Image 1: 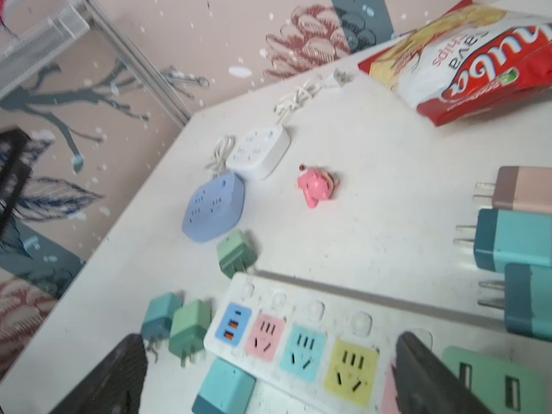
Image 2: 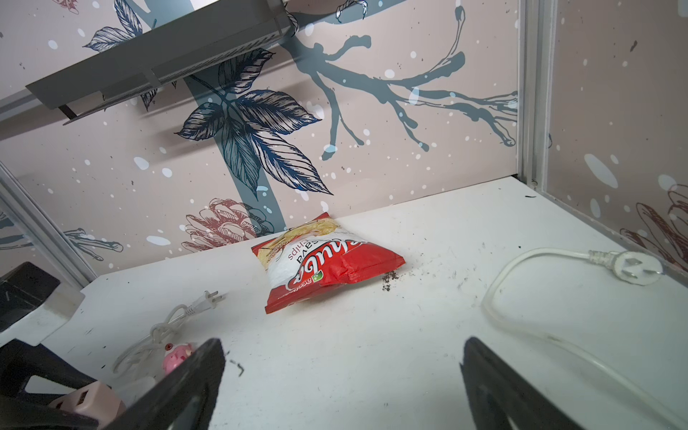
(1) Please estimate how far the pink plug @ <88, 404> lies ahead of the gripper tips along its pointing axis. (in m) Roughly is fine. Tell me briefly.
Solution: That'd be 0.06 metres.
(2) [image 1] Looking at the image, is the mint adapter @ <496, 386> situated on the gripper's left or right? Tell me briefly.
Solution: right
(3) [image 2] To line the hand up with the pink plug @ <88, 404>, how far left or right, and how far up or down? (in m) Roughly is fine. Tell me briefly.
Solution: 0.22 metres left and 0.15 metres down, roughly.
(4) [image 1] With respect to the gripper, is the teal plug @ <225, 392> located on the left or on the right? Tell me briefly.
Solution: Pretty sure it's left.
